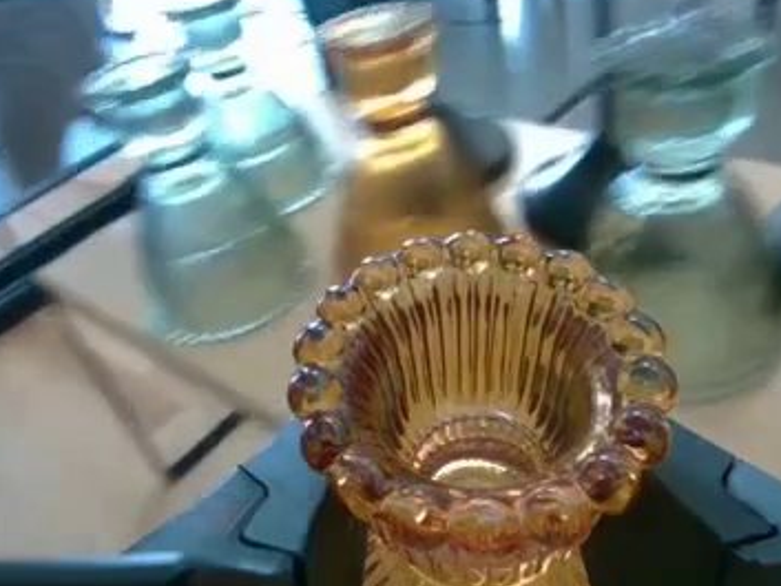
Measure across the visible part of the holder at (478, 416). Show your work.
Actual size ≈ 3.7 cm
Opposite edges: (306, 461), (660, 461)
Size in pixels = 660 − 306 = 354 px
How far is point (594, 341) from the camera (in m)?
0.08
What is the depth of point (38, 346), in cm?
53.5
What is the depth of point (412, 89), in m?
0.23
